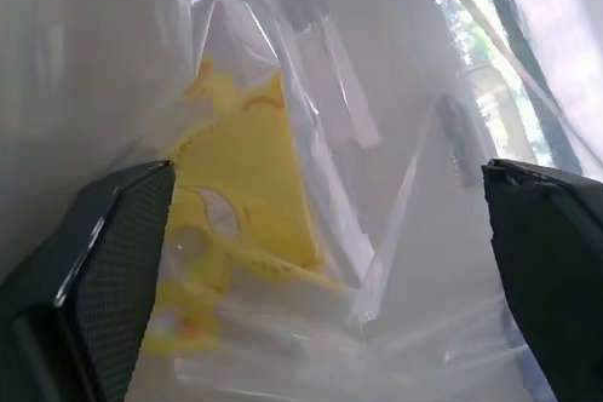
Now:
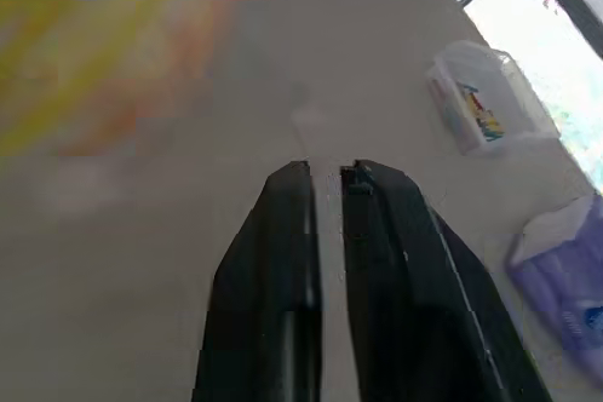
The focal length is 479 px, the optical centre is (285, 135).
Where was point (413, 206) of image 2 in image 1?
on the gripper
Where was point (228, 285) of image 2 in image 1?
on the gripper
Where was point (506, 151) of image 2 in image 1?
hidden
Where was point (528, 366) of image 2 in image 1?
on the gripper
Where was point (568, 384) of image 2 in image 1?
out of view
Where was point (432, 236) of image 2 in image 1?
on the gripper
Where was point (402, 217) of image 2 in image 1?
on the gripper
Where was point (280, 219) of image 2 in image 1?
on the gripper
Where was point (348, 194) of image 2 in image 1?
on the gripper
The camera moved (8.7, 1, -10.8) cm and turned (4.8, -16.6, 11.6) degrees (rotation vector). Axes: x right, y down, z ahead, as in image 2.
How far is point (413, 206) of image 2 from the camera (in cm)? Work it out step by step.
In image 1: it moves with the camera, so can't triangulate
Depth: about 7.5 cm
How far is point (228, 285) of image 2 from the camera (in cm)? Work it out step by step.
In image 1: it moves with the camera, so can't triangulate
Depth: about 6.7 cm
